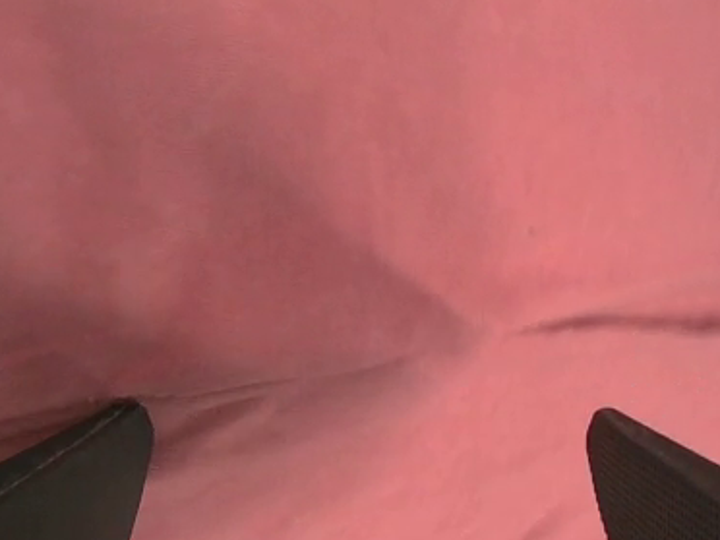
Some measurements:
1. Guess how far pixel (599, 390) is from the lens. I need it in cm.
Somewhere near 21.4 cm.
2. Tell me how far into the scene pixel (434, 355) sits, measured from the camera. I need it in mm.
Approximately 175 mm.
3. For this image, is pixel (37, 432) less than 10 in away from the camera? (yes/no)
yes
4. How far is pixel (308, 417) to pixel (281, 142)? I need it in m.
0.064 m
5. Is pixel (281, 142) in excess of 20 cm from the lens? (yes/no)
no
